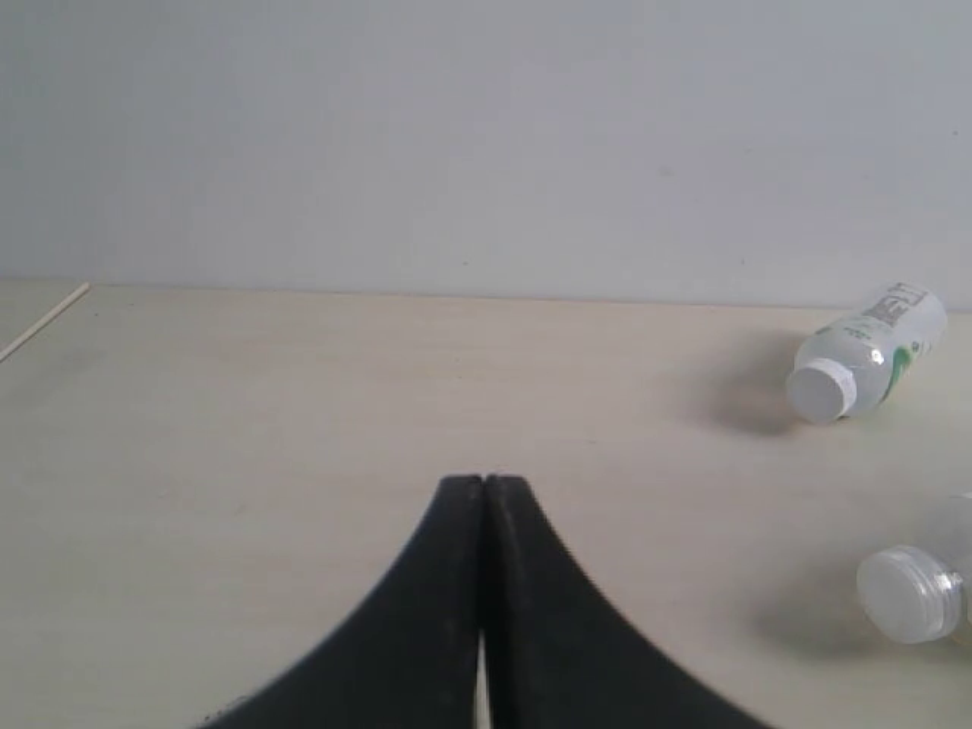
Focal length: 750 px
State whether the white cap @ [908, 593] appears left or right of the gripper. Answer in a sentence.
The white cap @ [908, 593] lies to the gripper's right.
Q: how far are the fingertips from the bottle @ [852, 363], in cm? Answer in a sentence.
The separation between the fingertips and the bottle @ [852, 363] measures 44.8cm.
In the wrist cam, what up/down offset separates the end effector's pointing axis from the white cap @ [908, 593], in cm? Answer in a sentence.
The tool-frame vertical offset from the gripper line to the white cap @ [908, 593] comes out to 15.0cm down.
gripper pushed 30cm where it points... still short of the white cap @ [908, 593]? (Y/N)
N
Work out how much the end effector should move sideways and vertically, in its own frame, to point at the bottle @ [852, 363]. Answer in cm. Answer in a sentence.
The alignment correction needed for the bottle @ [852, 363] in the gripper's frame is 24.2cm right and 12.3cm down.
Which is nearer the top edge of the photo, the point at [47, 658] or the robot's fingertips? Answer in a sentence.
The robot's fingertips are closer to the top edge than the point at [47, 658].
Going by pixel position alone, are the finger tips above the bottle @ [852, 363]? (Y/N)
N.
